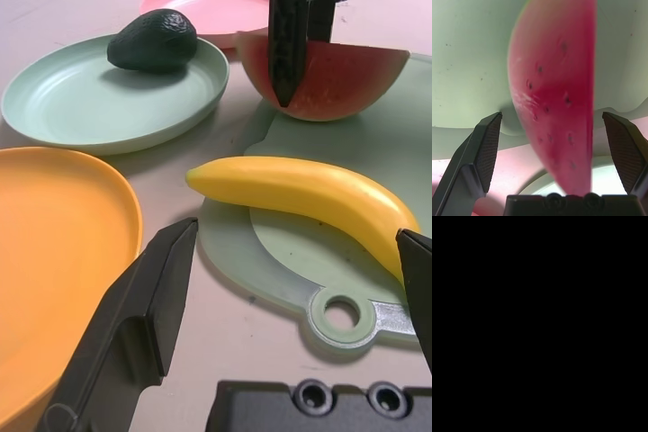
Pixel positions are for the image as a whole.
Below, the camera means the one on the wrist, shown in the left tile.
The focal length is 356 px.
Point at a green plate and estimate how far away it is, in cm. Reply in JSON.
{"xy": [79, 103], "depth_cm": 33.5}
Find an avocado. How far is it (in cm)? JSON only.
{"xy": [153, 40], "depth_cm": 33.6}
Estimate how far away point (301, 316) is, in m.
0.20
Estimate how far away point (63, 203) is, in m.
0.25
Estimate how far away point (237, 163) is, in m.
0.23
